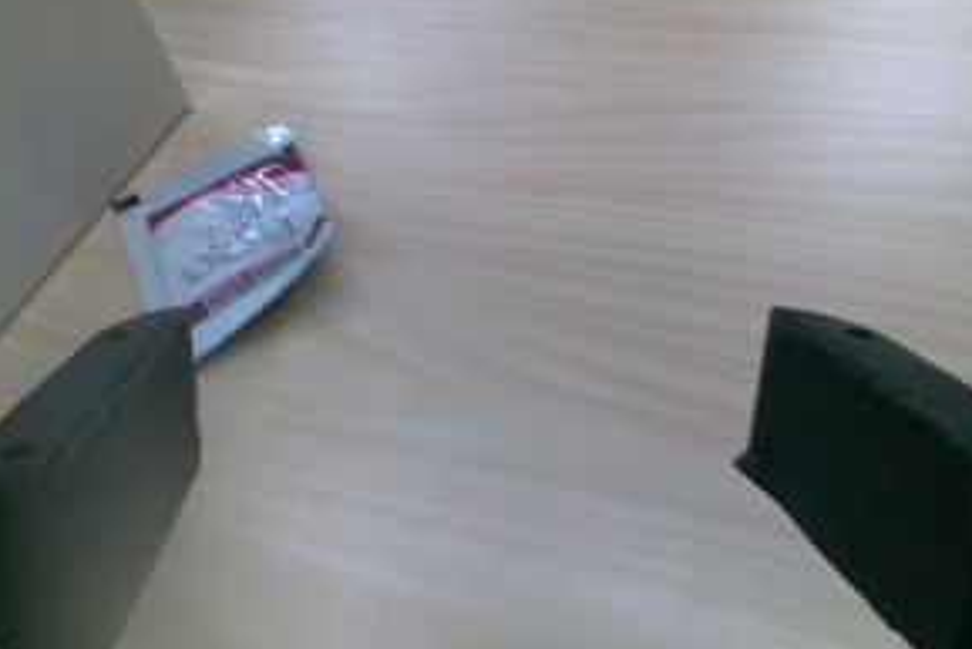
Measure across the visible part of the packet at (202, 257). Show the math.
Physical span ≈ 6.7 cm
Edge pixels: (138, 290), (318, 200)
Apparent span = √((318 − 138)² + (290 − 200)²) = 201 px
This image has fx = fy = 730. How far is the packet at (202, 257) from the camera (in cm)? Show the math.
Distance = focal length × physical span ÷ apparent span = 730 × 6.7 ÷ 201 = 24.3 cm
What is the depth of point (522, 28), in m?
0.290
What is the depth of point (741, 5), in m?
0.272
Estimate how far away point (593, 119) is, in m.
0.252
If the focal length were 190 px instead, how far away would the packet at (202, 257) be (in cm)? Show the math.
Distance = focal length × physical span ÷ apparent span = 190 × 6.7 ÷ 201 = 6.3 cm
